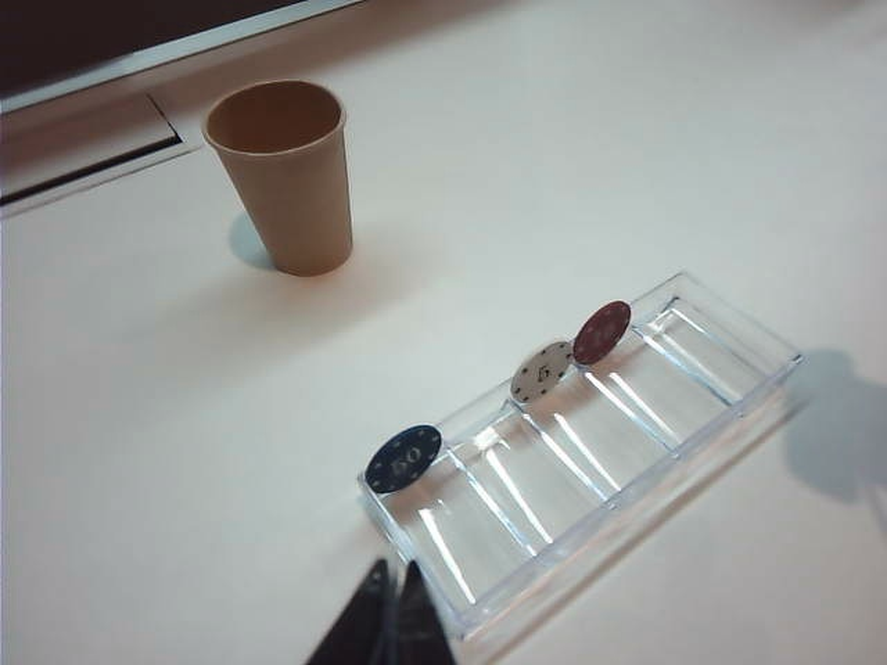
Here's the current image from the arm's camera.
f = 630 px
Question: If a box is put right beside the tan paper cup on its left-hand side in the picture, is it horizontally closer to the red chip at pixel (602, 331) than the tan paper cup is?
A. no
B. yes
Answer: A.

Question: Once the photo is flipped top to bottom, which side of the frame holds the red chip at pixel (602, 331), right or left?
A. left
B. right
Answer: B.

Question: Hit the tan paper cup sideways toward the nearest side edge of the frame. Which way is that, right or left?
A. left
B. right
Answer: A.

